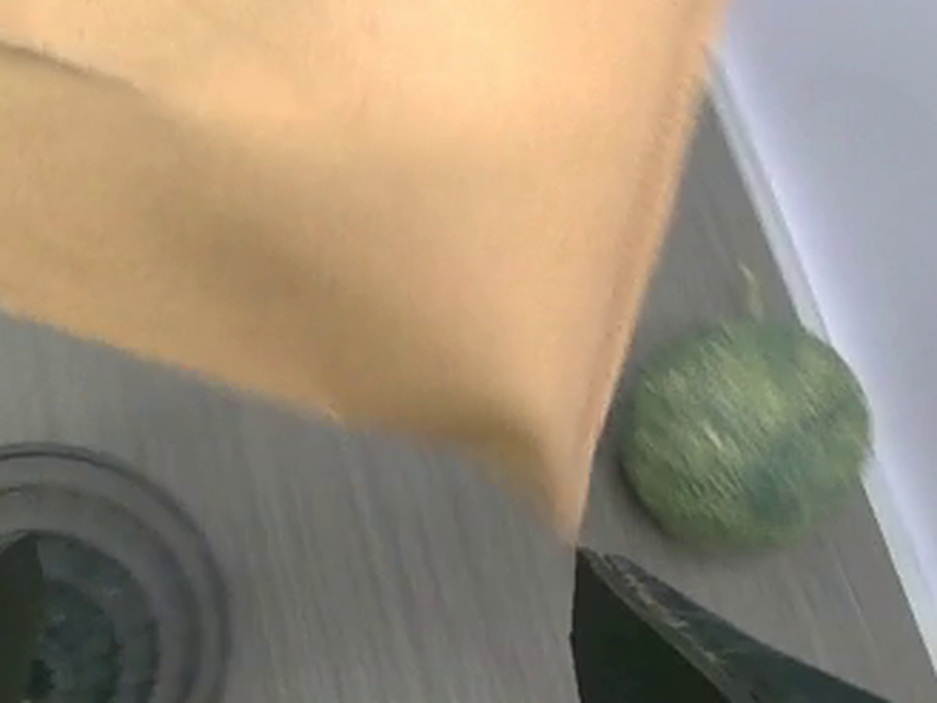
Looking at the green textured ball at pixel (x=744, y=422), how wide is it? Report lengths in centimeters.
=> 11.6 centimeters
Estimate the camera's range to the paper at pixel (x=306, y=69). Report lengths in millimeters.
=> 129 millimeters
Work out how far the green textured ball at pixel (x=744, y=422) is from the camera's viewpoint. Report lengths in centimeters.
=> 52.4 centimeters
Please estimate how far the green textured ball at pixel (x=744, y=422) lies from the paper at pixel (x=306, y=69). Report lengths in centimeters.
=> 44.4 centimeters
